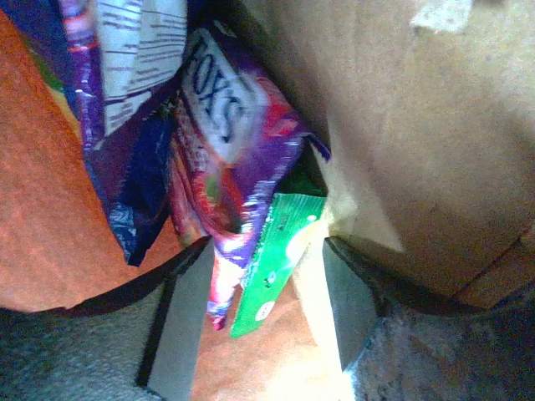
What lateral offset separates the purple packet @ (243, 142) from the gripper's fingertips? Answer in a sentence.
It comes to 1.0 centimetres left.

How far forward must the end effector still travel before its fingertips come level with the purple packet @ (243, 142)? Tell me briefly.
1.9 centimetres in the pointing direction.

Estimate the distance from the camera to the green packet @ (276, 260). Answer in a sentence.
It's about 16.6 centimetres away.

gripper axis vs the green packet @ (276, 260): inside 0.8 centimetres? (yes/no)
no

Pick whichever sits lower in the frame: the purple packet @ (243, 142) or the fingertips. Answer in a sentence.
In the frame, the fingertips appear lower than the purple packet @ (243, 142).

